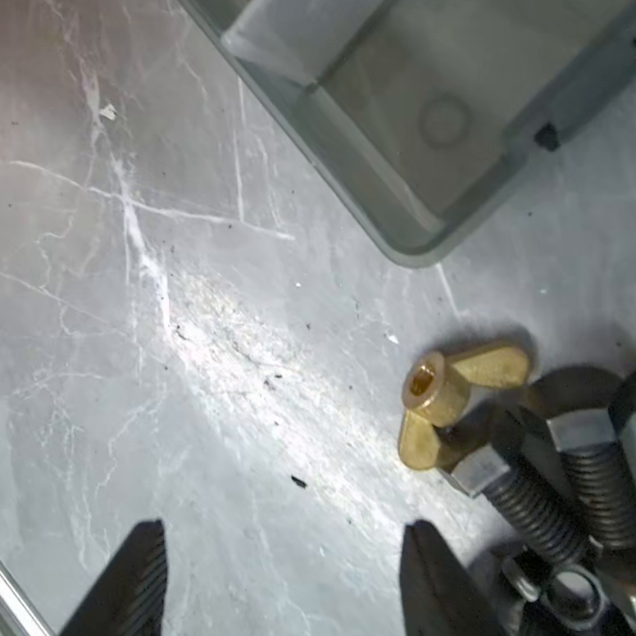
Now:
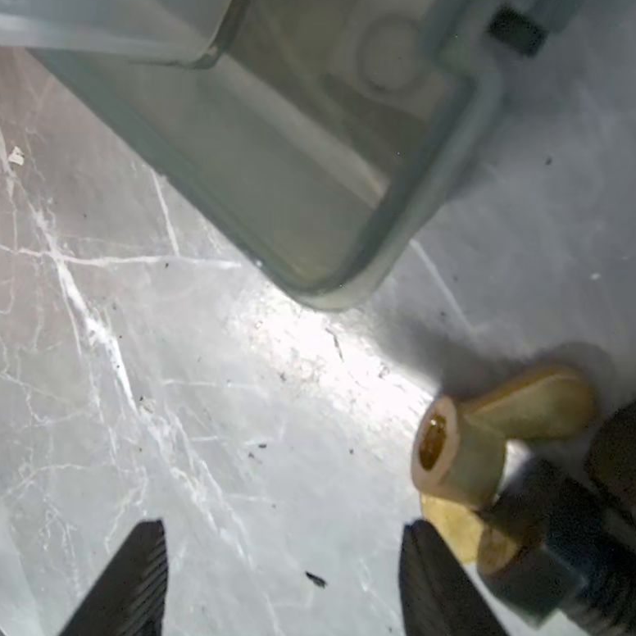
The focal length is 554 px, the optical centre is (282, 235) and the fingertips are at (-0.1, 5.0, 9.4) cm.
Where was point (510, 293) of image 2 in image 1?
[488, 292]
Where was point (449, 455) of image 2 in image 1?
[434, 387]
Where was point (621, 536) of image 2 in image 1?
[530, 454]
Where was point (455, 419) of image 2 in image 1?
[443, 366]
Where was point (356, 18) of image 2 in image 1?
[425, 90]
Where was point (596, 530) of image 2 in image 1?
[516, 451]
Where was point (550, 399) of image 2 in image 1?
[502, 362]
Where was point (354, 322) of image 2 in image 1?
[373, 295]
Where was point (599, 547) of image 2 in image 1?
[517, 459]
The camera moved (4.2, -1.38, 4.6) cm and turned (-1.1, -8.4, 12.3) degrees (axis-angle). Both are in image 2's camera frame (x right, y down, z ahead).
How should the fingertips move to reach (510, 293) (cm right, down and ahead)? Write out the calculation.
Same point in image 1: (488, 292)
Lens distortion: small
Without the rotation = (488, 292) rotated by (1.1, 8.4, -12.3) degrees = (593, 228)
Shift in x = 593 - 510 = 83 px
Pixels from centre = 593 - 282 = 311 px
Depth = (focal length · move right - pixels from centre · move ahead) / shift = (554 · 4.2 - 311 · 4.6) / 83 = (2326.8 - 1430.6) / 83 = 896.2 / 83 = 10.8 cm
Right of the camera = (x - centre x) · depth / focal length = (510 - 282) · 10.8 / 554 = 4.4 cm
Down from the camera = (y - centre y) · depth / focal length = (293 - 235) · 10.8 / 554 = 1.1 cm
Offset = (right, down, depth) - fingertips = (4.4, 1.1, 10.8) - (-0.1, 5.0, 9.4) = (4.5, -3.9, 1.4) cm
Is that point where the fingertips would close? no
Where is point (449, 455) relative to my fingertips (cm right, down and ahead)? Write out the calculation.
Same point in image 1: (434, 387)
Lens distortion: small
Without the rotation = (434, 387) rotated by (1.1, 8.4, -12.3) degrees = (554, 337)
Shift in y = 337 - 455 = -118 px
Pixels from centre = 337 - 235 = 102 px
Depth = (focal length · move down - pixels from centre · move ahead) / shift = (554 · (-1.38) - 102 · 4.6) / (-118) = (-764.52 - 469.2) / (-118) = -1233.72 / (-118) = 10.5 cm
Right of the camera ≈ 3.1 cm
Down from the camera ≈ 3.9 cm
Offset = (right, down, depth) - fingertips = (3.1, 3.9, 10.5) - (-0.1, 5.0, 9.4) = (3.2, -1.1, 1.1) cm
Is that point where the fingertips would close? maybe
